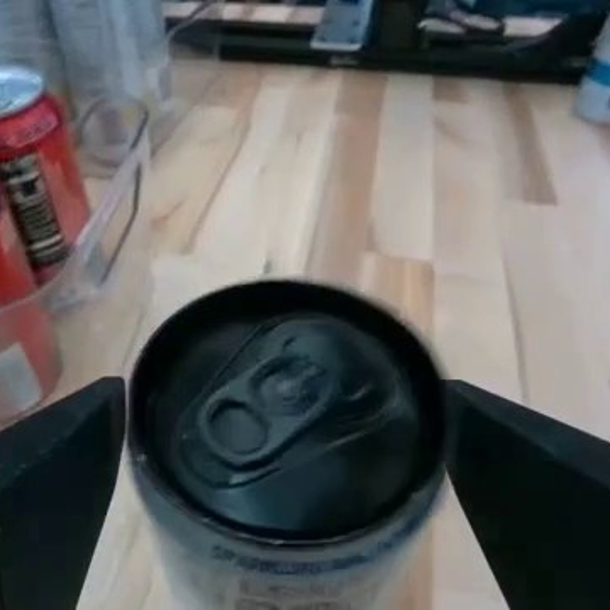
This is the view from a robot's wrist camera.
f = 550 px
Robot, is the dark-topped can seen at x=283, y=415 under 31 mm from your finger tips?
Yes.

